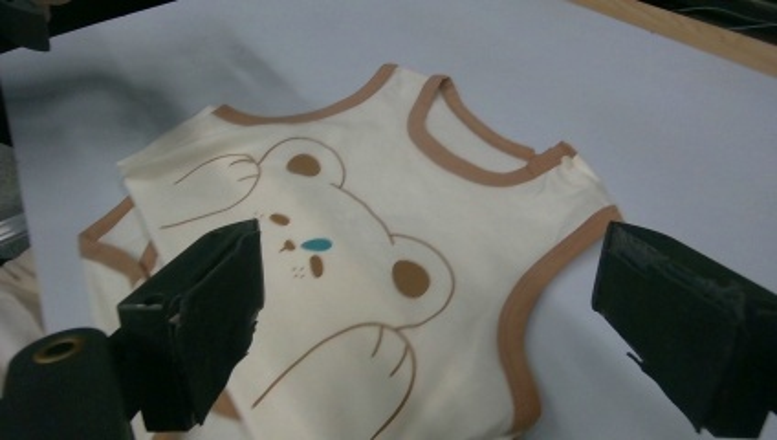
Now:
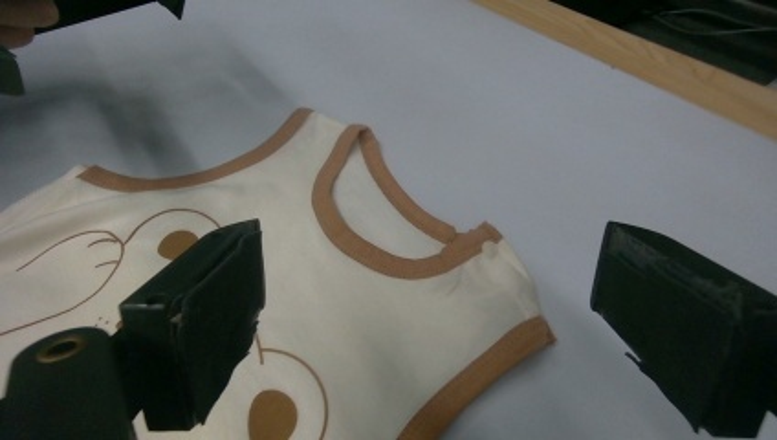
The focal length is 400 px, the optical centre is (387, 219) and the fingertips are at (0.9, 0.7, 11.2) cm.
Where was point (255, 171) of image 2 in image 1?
[356, 111]
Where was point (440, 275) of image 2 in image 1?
[528, 182]
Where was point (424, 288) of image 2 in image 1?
[515, 192]
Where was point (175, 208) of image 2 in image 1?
[296, 136]
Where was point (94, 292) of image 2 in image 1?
[243, 197]
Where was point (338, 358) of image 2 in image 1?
[452, 240]
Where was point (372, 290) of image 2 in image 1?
[471, 194]
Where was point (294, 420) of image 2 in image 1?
[427, 280]
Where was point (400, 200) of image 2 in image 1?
[482, 132]
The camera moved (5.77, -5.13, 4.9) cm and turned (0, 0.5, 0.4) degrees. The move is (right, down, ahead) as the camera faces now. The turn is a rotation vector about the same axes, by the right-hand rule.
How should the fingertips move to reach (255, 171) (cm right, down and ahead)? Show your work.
Same point in image 1: (356, 111)
Lens distortion: small
Without the rotation = (356, 111) rotated by (0, -0.5, -0.4) degrees = (352, 111)
Parallax in x = 352 - 255 = 97 px
Pixels from centre = 352 - 387 = -35 px
Depth = (focal length · move right - pixels from centre · move ahead) / parallax = (400 · 5.77 - (-35) · 4.9) / 97 = (2308 - (-171.5)) / 97 = 2479.5 / 97 = 25.6 cm
Right of the camera = (x - centre x) · depth / focal length = (255 - 387) · 25.6 / 400 = -8.4 cm
Down from the camera = (y - centre y) · depth / focal length = (171 - 219) · 25.6 / 400 = -3.1 cm
Offset = (right, down, depth) - fingertips = (-8.4, -3.1, 25.6) - (0.9, 0.7, 11.2) = (-9.3, -3.8, 14.4) cm
Would the fingertips close on that exact spot? no
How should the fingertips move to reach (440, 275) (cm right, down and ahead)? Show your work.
Same point in image 1: (528, 182)
Lens distortion: small
Without the rotation = (528, 182) rotated by (0, -0.5, -0.4) degrees = (524, 181)
Parallax in y = 181 - 275 = -94 px
Pixels from centre = 181 - 219 = -38 px
Depth = (focal length · move down - pixels from centre · move ahead) / parallax = (400 · (-5.13) - (-38) · 4.9) / (-94) = (-2052 - (-186.2)) / (-94) = -1865.8 / (-94) = 19.8 cm
Right of the camera = (x - centre x) · depth / focal length = (440 - 387) · 19.8 / 400 = 2.6 cm
Down from the camera = (y - centre y) · depth / focal length = (275 - 219) · 19.8 / 400 = 2.8 cm
Offset = (right, down, depth) - fingertips = (2.6, 2.8, 19.8) - (0.9, 0.7, 11.2) = (1.7, 2.1, 8.6) cm
Would the fingertips close on that exact spot? no
